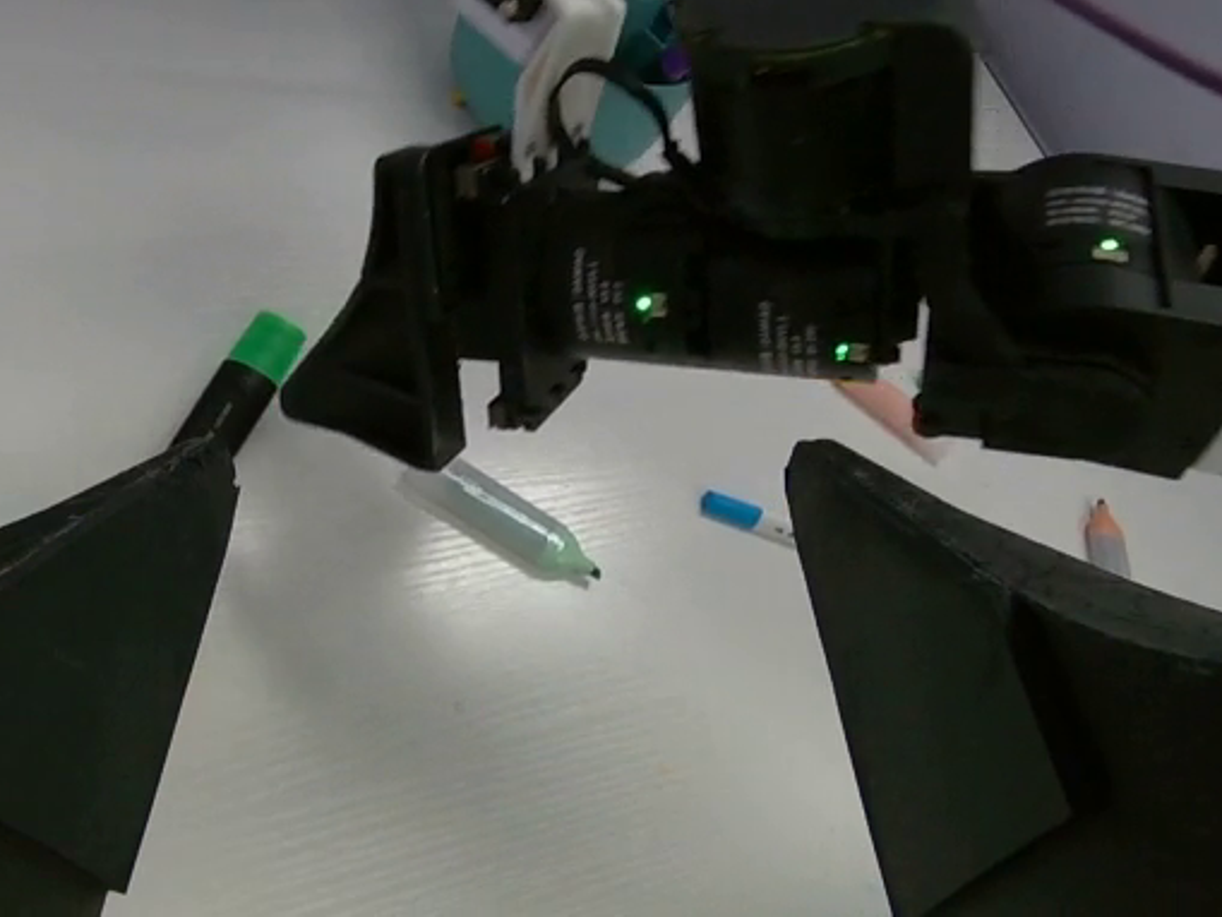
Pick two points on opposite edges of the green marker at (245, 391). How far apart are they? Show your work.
Real size ≈ 2.6 cm
Endpoints: (215, 372), (265, 404)
Size in the image = √((265 − 215)² + (404 − 372)²) = 59 px
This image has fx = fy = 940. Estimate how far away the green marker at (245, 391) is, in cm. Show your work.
Distance = focal length × real size / size in the image = 940 × 2.6 / 59 = 41.4 cm
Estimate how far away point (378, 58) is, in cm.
56.9
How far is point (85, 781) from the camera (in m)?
0.104
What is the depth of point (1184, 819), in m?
0.061
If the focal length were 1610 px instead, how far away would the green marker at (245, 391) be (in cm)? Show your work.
Distance = focal length × real size / size in the image = 1610 × 2.6 / 59 = 70.9 cm
